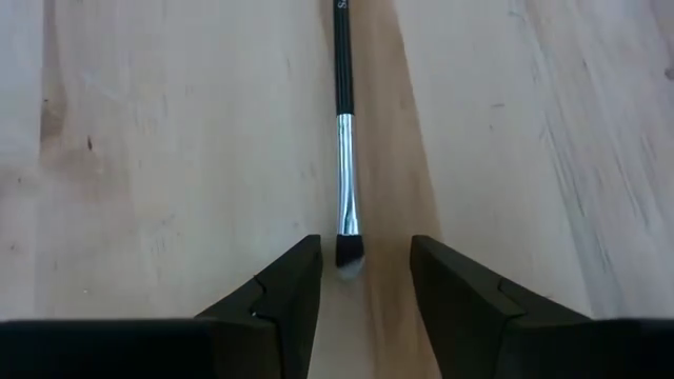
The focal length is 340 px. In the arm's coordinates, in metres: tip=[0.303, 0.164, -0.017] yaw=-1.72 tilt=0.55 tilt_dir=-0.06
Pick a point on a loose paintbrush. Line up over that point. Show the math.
Loose paintbrush: at (342, 132)
Going straight down, the gripper lands at: (370, 252)
Offset right in the picture: about -0.009 m
Offset up in the picture: about 0.038 m
Picture right, in the arm's axes = (cos(yaw), sin(yaw)) = (cos(-1.72), sin(-1.72)) = (-0.149, -0.989)
Picture up, in the arm's axes = (-sin(yaw), cos(yaw)) = (0.989, -0.149)
Move = offset right * picture right + offset up * picture up = -0.009 * (-0.149, -0.989) + 0.038 * (0.989, -0.149) = (0.039, 0.003) m
New position = tip + move = (0.303, 0.164) + (0.039, 0.003) = (0.342, 0.167) m
Distance to move = sqrt(0.039^2 + 0.003^2) = 0.039 m
Lined up already (within 0.02 m)? 0.039 >= 0.02, so no
